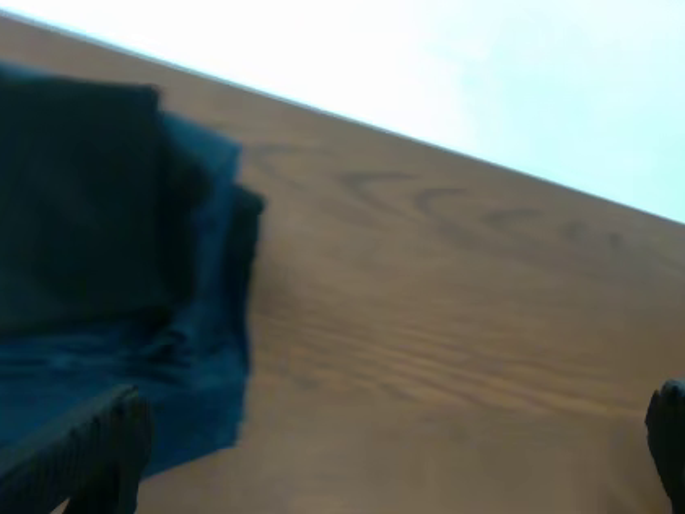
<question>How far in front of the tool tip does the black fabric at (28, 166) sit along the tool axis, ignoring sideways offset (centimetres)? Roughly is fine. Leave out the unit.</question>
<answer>24</answer>
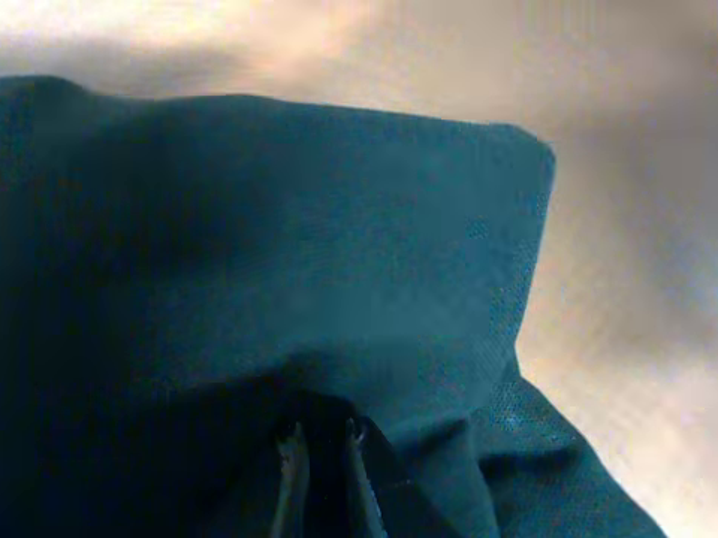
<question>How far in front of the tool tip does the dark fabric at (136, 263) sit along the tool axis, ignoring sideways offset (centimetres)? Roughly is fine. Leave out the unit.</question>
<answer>4</answer>
